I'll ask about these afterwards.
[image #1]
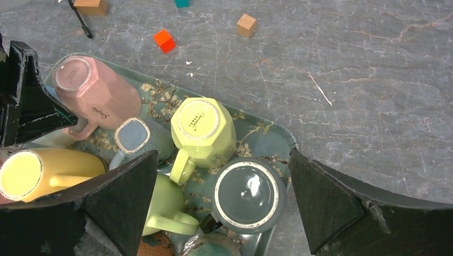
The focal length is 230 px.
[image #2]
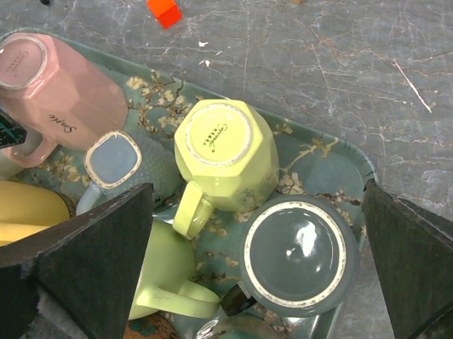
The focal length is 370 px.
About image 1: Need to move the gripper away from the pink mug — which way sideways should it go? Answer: right
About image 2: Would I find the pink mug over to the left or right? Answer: left
